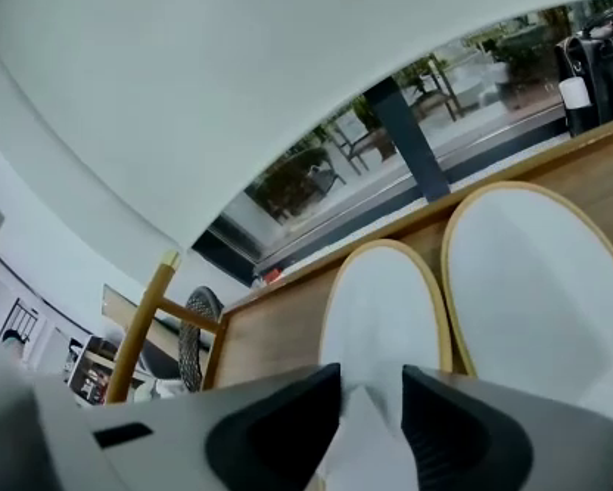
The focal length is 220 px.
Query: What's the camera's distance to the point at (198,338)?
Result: 83.4 centimetres.
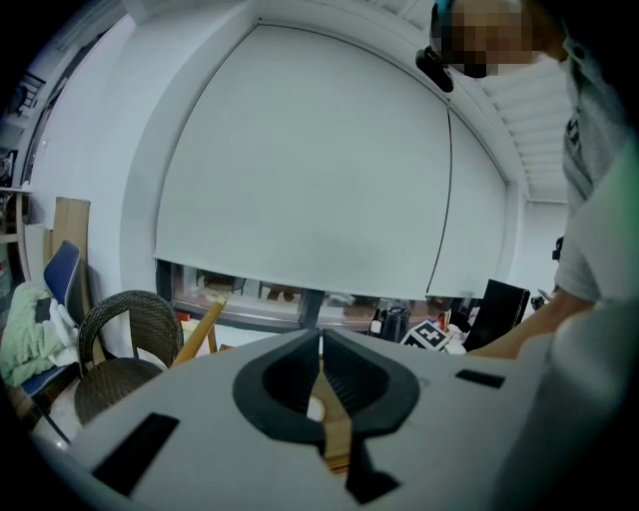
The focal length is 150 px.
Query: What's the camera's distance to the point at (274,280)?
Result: 71.0 centimetres.
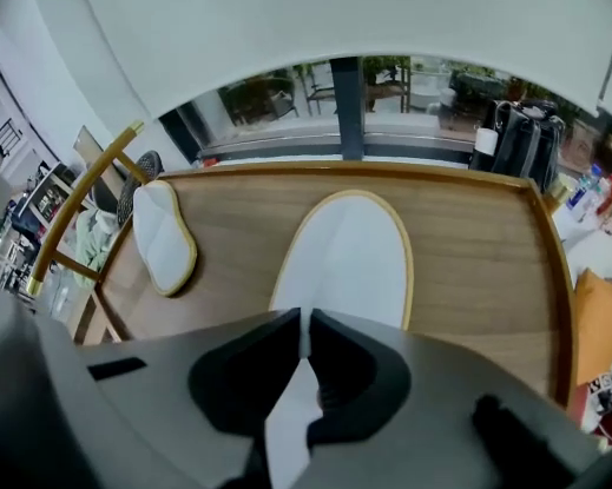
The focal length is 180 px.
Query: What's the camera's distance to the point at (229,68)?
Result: 36.1 centimetres.
